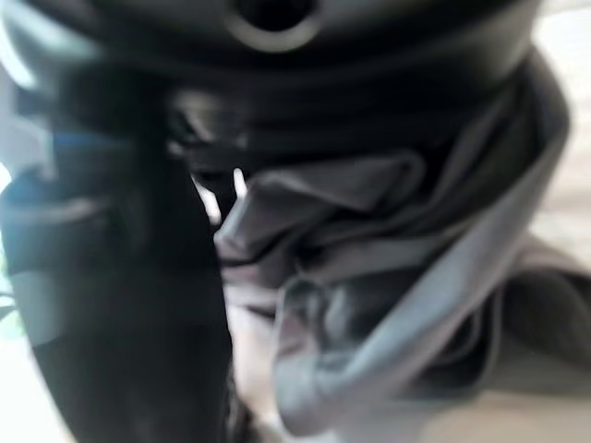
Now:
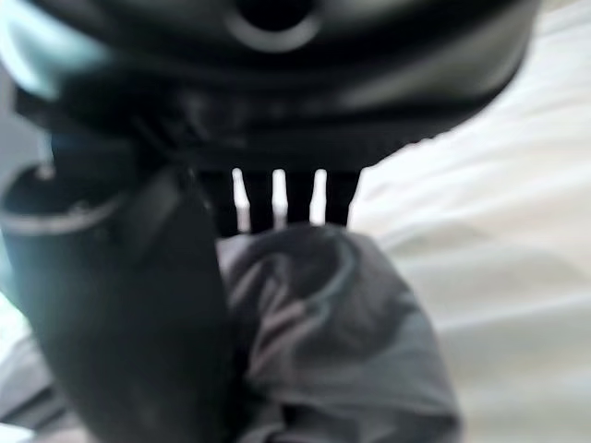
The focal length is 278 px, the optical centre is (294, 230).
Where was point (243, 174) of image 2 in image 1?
on the gripper
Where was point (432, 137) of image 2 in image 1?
moved
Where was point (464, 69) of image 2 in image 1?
moved
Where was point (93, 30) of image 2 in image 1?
on the gripper
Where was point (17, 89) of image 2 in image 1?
on the gripper
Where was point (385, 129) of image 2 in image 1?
on the gripper
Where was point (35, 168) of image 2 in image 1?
on the gripper
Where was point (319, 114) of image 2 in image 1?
on the gripper
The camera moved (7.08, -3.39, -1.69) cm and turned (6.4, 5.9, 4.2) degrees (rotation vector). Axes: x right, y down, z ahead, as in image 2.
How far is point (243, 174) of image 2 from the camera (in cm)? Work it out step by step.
Same point in image 1: it moves with the camera, so can't triangulate
Depth ≈ 9.1 cm
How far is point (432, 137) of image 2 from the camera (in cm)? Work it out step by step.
Same point in image 1: it moved, so can't triangulate
Depth ≈ 7.4 cm
